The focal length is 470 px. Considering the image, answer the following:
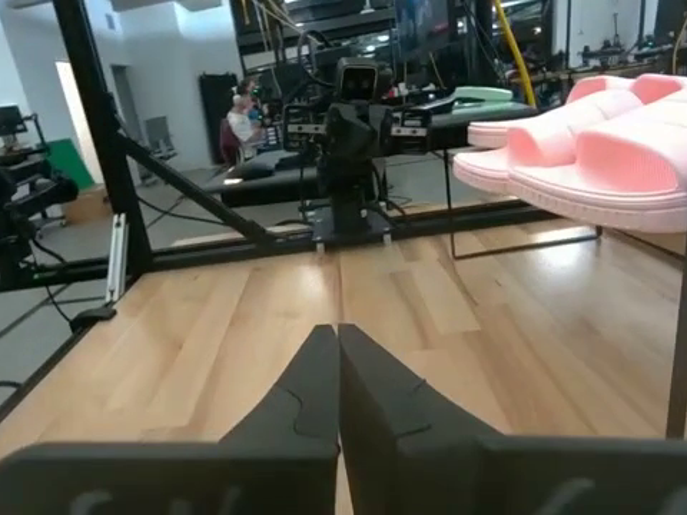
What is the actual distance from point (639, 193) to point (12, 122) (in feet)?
20.11

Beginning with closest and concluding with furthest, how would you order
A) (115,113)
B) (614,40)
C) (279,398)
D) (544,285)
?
(279,398) → (544,285) → (115,113) → (614,40)

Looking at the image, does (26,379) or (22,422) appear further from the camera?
(26,379)

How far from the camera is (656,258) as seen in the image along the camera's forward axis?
0.59 m

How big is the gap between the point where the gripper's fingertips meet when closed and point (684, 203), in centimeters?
22.9

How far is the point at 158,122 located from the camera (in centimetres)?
504.9

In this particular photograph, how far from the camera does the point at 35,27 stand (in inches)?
191.89

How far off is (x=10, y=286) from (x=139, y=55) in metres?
5.01

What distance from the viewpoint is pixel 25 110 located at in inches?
190.47

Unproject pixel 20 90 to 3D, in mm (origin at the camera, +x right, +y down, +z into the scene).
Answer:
(-3610, -1872, 4772)

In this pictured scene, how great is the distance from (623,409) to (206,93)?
5.31 metres

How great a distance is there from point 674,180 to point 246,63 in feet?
17.49

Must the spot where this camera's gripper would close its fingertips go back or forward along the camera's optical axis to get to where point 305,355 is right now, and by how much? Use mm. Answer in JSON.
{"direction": "back", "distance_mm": 24}

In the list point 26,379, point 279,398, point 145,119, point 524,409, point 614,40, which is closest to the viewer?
point 279,398

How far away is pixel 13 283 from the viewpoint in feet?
2.54

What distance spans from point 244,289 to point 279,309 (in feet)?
0.33

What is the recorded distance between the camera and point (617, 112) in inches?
13.72

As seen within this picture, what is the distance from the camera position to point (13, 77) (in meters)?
4.71

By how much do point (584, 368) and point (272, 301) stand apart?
35.6 cm

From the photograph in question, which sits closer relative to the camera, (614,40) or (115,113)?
(115,113)

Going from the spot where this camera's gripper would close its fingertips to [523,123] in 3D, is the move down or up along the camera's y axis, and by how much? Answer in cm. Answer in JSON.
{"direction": "up", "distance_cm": 12.4}

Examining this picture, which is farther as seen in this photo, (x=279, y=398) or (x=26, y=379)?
(x=26, y=379)

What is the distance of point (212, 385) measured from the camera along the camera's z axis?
1.415 feet

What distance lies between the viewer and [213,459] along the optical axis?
0.03m

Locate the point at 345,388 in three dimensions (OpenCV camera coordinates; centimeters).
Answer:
(0.0, 2.3, 8.3)

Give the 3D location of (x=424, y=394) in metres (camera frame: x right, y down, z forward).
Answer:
(0.012, 0.021, 0.072)

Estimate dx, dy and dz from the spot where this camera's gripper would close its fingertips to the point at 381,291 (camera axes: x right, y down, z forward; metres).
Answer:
(0.048, 0.023, 0.483)
